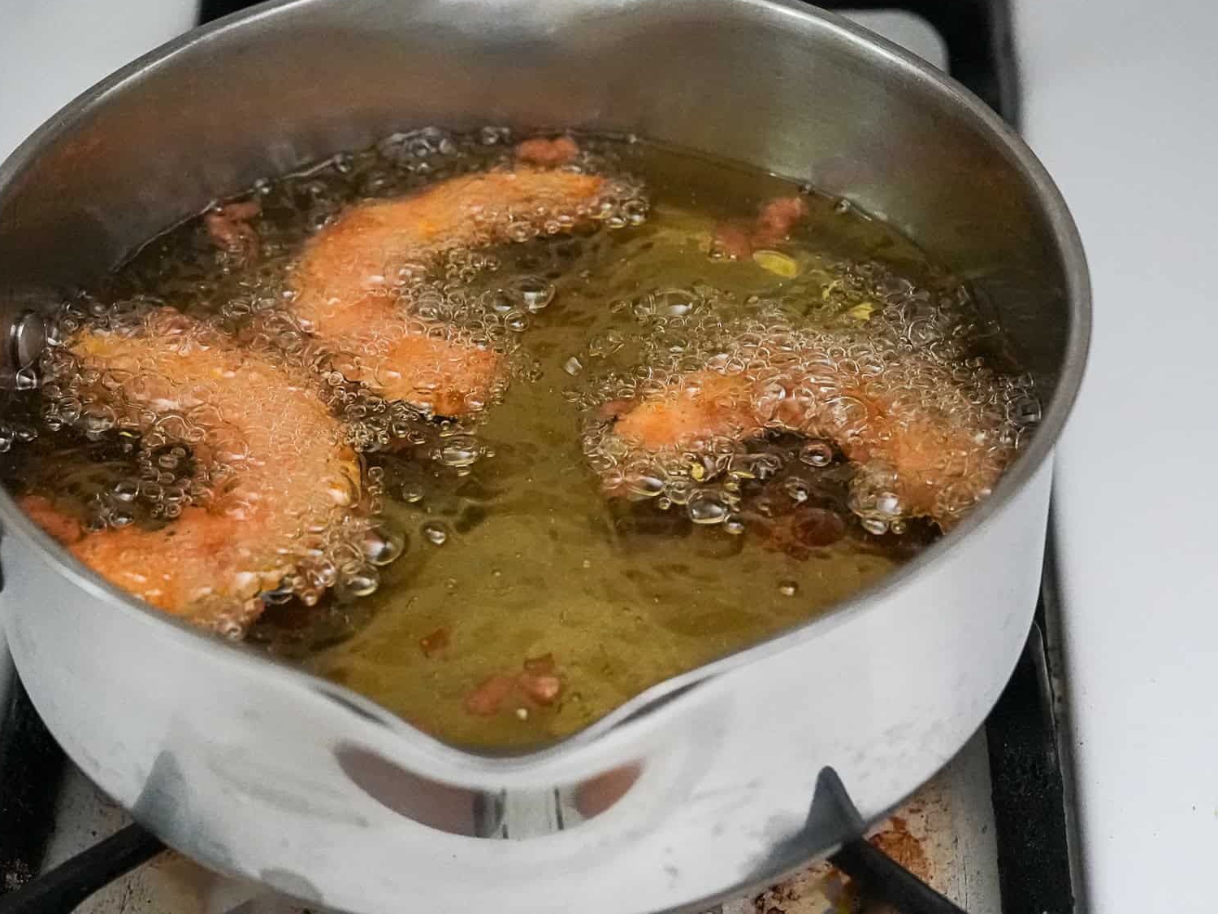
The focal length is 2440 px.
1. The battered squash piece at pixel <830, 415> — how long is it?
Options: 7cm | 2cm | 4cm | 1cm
7cm
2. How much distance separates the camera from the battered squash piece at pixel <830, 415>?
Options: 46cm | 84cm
46cm
